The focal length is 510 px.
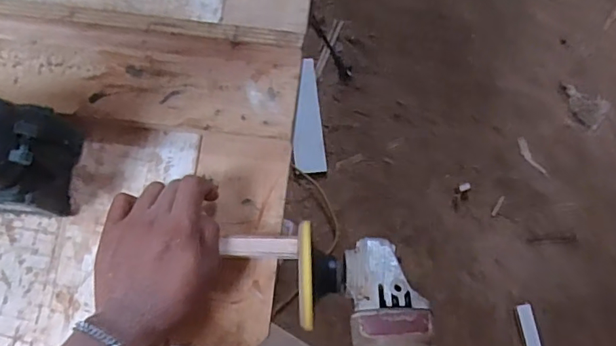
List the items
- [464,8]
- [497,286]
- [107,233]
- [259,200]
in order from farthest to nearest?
[464,8], [497,286], [259,200], [107,233]

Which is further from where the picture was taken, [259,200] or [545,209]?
[545,209]

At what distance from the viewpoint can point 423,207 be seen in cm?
131.3

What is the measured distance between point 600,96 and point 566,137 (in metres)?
0.14

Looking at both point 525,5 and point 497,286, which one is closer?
point 497,286

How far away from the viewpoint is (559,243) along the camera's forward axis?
126.4 centimetres

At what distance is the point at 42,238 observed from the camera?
465 millimetres

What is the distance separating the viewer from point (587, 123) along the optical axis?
4.287ft

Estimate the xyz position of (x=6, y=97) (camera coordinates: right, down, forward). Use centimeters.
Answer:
(-28.1, -7.1, 47.7)

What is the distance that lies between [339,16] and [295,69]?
0.97m

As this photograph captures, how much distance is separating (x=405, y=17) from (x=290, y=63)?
1.01m

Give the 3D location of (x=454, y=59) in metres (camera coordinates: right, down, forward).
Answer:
(0.393, -0.303, 1.373)

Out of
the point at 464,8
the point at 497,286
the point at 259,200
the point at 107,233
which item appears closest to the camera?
the point at 107,233

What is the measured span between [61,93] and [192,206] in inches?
7.14

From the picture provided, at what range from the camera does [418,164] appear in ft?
4.32

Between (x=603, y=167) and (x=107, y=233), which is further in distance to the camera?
(x=603, y=167)

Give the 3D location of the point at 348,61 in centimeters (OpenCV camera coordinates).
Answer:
(11.0, -30.0, 137.4)

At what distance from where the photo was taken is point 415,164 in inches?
51.88

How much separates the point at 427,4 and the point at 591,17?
0.44m

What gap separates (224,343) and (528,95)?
3.810 feet

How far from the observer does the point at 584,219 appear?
128.0 cm

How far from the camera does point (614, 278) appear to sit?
1.24 metres

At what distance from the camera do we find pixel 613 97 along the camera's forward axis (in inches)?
51.96
